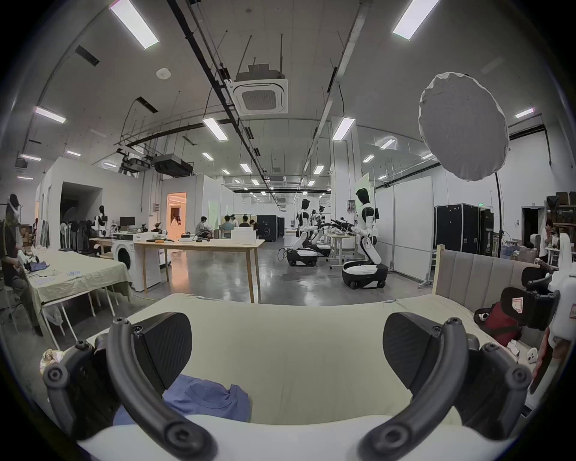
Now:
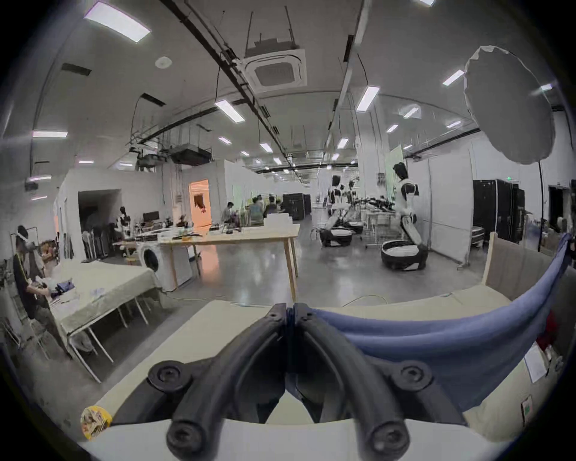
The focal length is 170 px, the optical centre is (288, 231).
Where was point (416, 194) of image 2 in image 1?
[376, 217]
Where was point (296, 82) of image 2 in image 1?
[278, 110]
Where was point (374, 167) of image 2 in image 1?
[345, 194]
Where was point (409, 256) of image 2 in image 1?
[368, 274]
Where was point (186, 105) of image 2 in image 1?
[177, 116]
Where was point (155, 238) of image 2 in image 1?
[130, 237]
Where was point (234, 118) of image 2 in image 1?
[218, 136]
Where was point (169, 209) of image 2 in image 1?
[146, 217]
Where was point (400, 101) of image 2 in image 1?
[376, 132]
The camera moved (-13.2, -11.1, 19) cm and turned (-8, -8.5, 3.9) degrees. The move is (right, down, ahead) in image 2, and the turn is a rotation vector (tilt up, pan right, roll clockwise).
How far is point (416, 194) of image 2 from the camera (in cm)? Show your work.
Match in image 1: (376, 217)
Lens distortion: too large to triangulate
Estimated depth ≈ 189.8 cm
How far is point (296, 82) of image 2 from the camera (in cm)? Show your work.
Match in image 1: (278, 110)
Lens distortion: too large to triangulate
Estimated depth ≈ 231.4 cm
